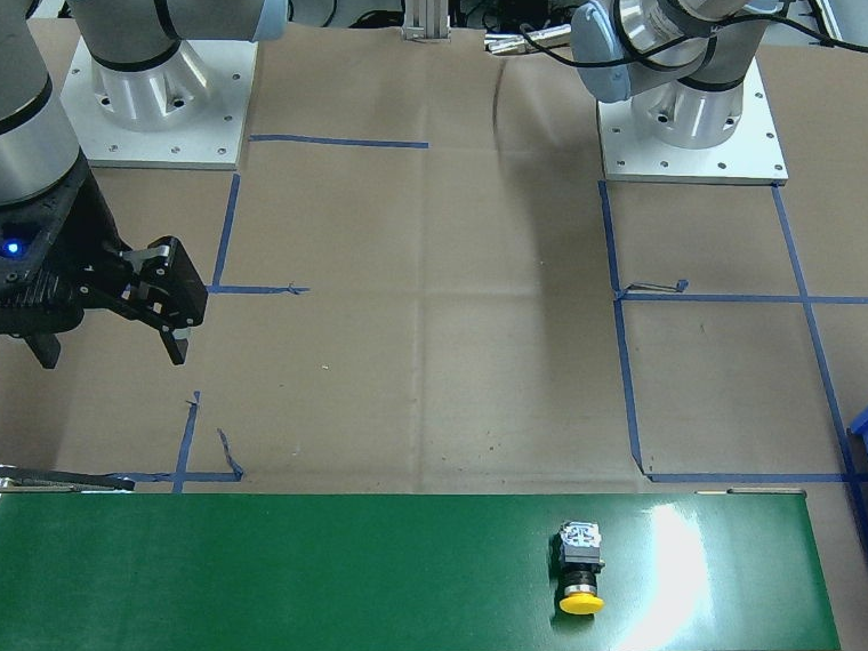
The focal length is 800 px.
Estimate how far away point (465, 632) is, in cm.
71.2
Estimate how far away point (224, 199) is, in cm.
103.6
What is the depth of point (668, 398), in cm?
91.7
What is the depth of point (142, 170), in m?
1.044
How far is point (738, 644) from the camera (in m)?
0.715
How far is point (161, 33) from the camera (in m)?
0.952
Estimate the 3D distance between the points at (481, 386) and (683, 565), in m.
0.299
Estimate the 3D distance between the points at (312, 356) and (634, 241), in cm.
43.6
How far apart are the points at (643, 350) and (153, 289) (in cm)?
58.6
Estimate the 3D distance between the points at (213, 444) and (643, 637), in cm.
48.7
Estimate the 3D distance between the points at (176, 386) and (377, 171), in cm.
38.8
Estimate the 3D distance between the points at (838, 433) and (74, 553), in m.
0.802
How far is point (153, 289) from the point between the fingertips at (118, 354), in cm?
7.5
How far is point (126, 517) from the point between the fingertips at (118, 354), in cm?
23.6
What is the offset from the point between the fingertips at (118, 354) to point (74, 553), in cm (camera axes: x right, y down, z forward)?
-10.9, 18.1, 15.2
